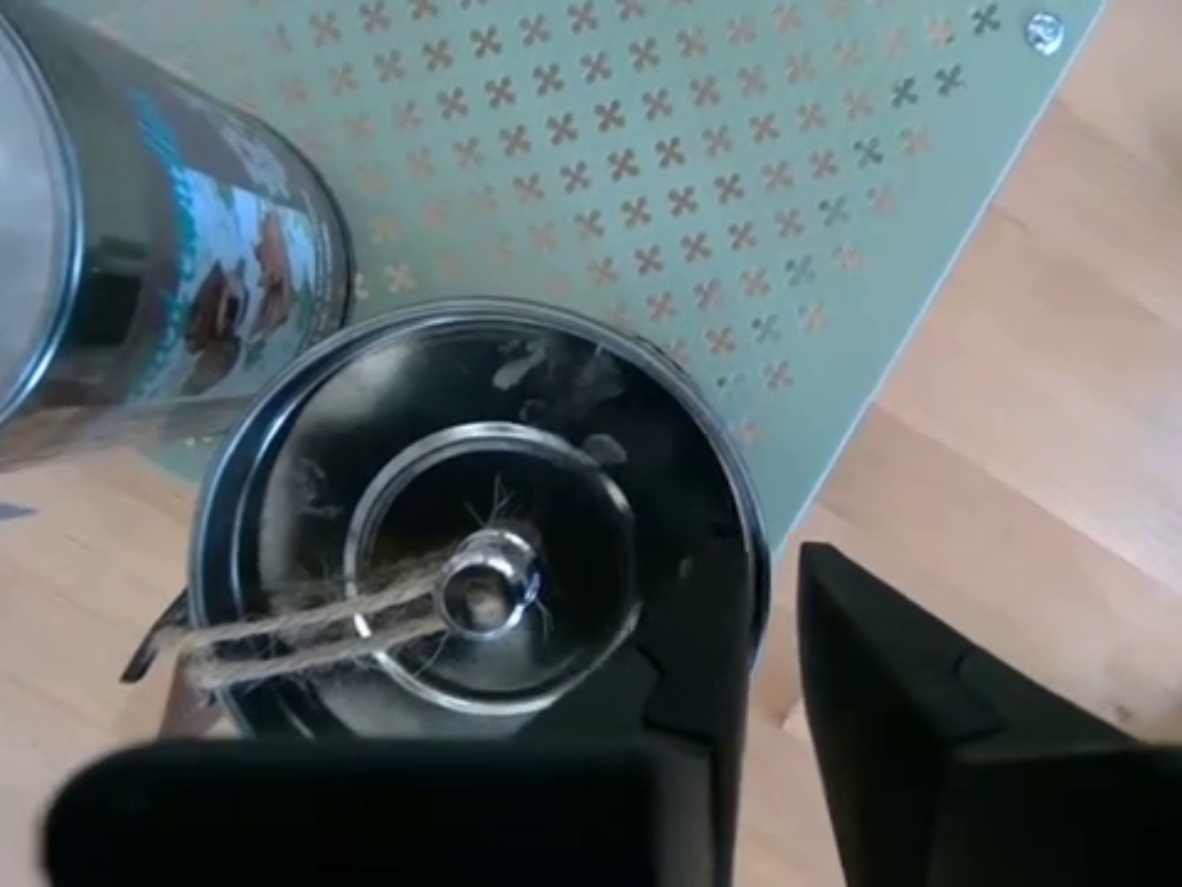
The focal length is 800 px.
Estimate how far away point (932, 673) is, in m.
0.07
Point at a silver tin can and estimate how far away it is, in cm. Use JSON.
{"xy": [136, 237], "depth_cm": 11.4}
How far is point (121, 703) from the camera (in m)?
0.33
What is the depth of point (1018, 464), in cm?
34.4
